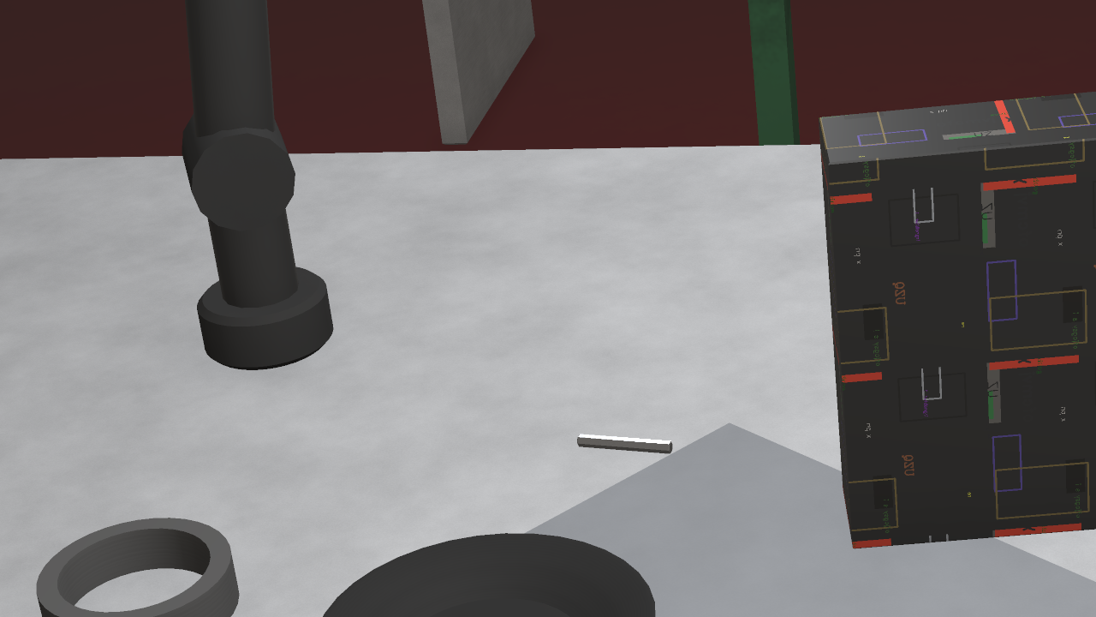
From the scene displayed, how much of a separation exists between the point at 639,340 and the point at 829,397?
0.448 feet

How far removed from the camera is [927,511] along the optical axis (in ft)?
3.771

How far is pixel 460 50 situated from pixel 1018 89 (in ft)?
2.903

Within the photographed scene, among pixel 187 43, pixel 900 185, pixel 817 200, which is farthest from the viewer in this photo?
pixel 187 43

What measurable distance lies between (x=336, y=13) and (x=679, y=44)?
730 millimetres

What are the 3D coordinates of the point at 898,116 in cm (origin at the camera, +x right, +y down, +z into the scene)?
(16.3, -8.9, 111.1)

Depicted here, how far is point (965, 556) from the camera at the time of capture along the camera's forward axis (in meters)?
1.144

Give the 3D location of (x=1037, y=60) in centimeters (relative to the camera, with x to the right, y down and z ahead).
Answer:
(79.5, -40.3, 387.1)

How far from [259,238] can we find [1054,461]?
19.54 inches

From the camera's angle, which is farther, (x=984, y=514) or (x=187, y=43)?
(x=187, y=43)

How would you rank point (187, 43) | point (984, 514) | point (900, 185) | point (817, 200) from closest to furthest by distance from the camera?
1. point (900, 185)
2. point (984, 514)
3. point (817, 200)
4. point (187, 43)

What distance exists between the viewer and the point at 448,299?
147.2cm

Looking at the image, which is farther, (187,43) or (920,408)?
(187,43)

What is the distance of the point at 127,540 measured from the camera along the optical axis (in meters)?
1.213

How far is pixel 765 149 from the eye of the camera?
163.1 cm

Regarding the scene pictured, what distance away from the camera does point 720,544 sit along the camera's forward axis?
117.8 cm

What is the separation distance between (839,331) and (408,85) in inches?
119.45

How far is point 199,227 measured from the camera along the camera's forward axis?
1.618 m

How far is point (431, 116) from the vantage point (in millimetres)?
3949

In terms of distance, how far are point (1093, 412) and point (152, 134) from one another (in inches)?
120.37

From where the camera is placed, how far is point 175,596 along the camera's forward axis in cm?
115.1

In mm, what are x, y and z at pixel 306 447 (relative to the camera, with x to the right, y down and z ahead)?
(-134, 77, 1321)
